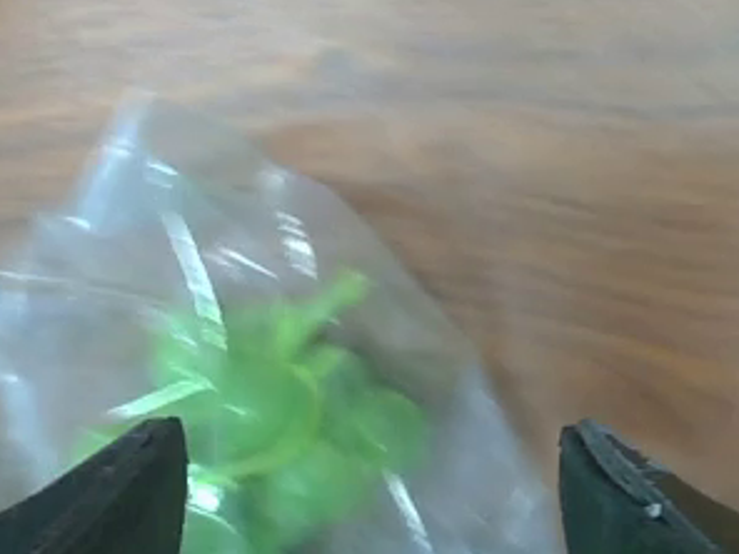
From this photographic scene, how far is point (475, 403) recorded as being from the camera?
0.221 metres

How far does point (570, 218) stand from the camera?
0.683 ft

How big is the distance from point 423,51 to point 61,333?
0.386 feet

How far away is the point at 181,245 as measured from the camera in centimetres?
23.9

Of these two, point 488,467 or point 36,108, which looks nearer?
point 488,467

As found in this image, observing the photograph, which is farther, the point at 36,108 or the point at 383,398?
the point at 36,108

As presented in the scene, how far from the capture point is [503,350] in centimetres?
21.8

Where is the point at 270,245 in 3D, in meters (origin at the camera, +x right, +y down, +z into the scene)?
(-0.023, -0.007, 0.231)

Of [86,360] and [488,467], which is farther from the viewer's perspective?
[86,360]

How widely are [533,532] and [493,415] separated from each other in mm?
29

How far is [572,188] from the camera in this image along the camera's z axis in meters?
0.207

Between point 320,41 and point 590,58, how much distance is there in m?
0.060

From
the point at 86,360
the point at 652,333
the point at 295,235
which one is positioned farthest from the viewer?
the point at 86,360

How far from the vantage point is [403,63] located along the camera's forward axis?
216mm

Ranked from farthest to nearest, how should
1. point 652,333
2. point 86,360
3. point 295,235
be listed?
point 86,360 > point 295,235 > point 652,333

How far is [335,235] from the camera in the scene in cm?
22.6

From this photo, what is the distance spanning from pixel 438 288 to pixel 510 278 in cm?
1.7

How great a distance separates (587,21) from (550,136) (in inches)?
0.95

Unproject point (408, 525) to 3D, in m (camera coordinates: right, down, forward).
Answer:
(0.009, 0.058, 0.227)

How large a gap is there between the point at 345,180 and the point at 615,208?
0.198 feet

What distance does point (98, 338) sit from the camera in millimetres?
248

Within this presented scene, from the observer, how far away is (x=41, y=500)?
0.349 feet

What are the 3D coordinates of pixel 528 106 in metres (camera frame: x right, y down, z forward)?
(0.033, -0.036, 0.208)
